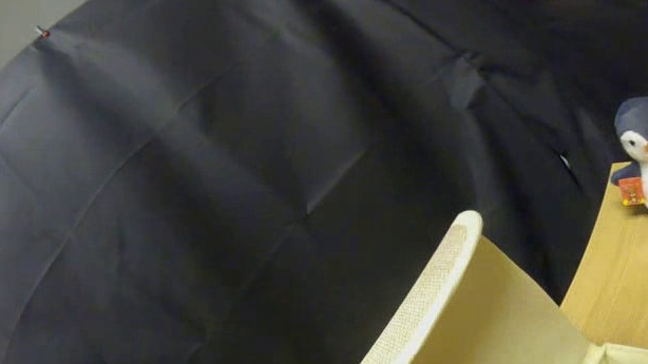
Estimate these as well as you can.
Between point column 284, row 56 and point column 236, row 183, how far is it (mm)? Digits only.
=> 344
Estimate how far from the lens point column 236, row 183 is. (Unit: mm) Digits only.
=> 665
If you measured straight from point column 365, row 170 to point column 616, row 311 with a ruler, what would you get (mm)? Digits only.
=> 569
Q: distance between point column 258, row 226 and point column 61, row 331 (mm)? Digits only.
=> 516
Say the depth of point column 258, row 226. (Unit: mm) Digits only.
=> 663
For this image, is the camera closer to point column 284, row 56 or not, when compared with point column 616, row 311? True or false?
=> false
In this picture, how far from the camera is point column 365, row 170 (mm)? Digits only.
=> 739
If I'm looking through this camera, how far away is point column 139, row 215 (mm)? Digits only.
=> 599
